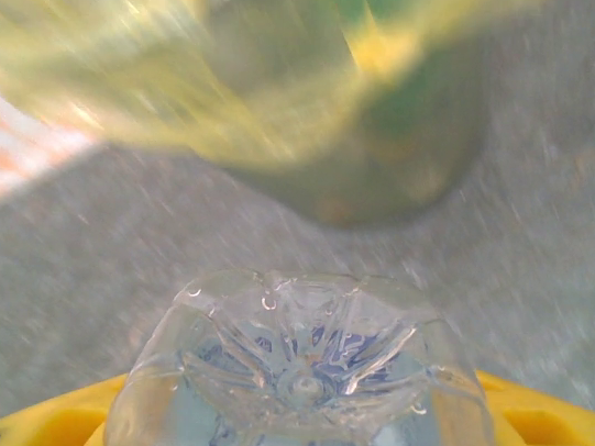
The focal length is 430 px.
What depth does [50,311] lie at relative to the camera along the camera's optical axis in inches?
20.71

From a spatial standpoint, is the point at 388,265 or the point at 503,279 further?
the point at 388,265

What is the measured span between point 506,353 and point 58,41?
1.043 ft

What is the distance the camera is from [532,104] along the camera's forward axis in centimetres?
35.0

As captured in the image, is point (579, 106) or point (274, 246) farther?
point (274, 246)

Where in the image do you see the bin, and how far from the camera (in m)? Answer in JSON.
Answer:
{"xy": [311, 87], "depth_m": 0.145}

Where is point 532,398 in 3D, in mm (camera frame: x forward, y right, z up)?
(74, 42, -31)

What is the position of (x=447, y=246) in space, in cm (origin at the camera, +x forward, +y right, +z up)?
(34.4, 12.1, -1.9)

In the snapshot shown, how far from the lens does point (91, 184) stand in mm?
568

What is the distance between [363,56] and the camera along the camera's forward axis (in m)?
0.137

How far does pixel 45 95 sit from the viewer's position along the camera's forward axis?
0.174m

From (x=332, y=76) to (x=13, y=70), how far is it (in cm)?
11.4

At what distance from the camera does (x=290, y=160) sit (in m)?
0.174

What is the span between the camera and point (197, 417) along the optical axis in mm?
68

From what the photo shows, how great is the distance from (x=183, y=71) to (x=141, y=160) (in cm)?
42.7

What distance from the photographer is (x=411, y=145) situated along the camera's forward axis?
0.269 meters

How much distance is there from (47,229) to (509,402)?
0.629 metres

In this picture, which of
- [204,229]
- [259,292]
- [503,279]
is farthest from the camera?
[204,229]
